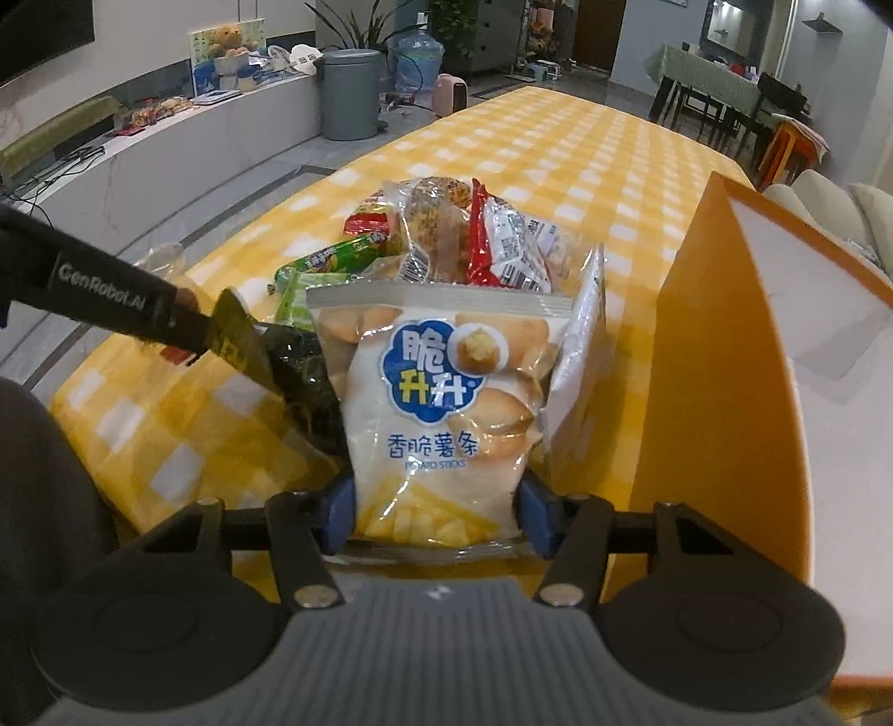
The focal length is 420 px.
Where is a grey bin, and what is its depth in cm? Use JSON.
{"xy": [351, 71], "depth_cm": 130.8}
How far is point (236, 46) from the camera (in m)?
1.09
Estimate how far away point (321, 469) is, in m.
0.18
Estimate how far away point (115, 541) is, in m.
0.15
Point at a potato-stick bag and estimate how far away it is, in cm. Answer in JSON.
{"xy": [438, 381], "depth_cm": 13.0}
